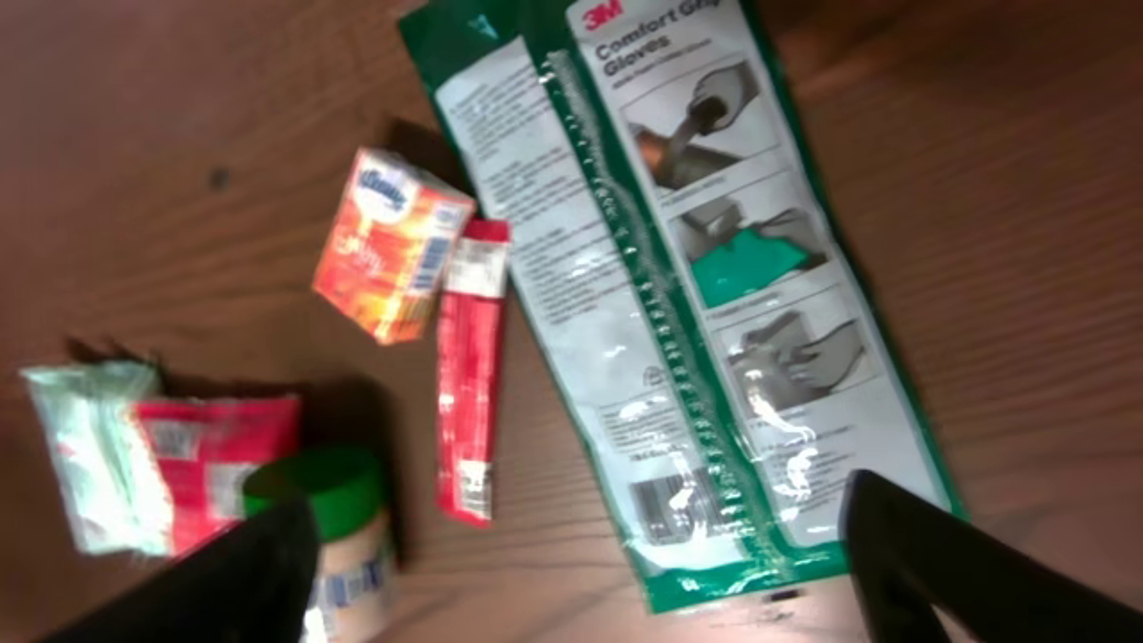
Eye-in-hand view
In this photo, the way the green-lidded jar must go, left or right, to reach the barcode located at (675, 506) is right.
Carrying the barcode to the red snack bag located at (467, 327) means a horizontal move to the left in the frame.
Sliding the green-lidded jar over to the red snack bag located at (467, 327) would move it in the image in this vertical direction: up.
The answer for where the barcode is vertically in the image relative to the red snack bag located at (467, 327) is down.
